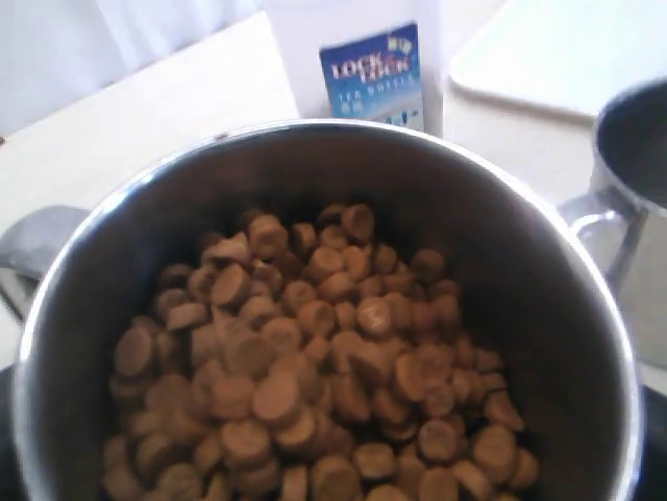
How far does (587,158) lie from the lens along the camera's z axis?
284 millimetres

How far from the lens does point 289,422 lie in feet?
0.225

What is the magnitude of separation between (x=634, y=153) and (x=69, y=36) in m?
0.426

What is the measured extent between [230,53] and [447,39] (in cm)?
19.5

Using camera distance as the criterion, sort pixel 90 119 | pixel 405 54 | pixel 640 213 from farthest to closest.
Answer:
pixel 90 119 → pixel 405 54 → pixel 640 213

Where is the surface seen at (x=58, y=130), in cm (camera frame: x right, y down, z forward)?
(-22.8, -8.0, 43.4)

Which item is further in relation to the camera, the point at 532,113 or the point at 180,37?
the point at 180,37

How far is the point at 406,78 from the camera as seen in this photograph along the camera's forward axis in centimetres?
20.0

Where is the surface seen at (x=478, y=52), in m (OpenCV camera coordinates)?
(0.108, -0.127, 0.377)

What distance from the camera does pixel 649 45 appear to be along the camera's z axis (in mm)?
339

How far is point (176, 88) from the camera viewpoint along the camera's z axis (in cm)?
44.7

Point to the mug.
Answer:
[542, 271]

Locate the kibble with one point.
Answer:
(312, 355)

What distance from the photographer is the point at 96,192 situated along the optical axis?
0.359 meters

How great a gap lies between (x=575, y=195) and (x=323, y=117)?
0.470 ft

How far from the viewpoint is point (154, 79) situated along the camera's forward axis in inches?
18.37

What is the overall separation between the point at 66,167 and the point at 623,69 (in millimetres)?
393

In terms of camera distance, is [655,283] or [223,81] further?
[223,81]

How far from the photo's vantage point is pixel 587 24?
0.372 metres
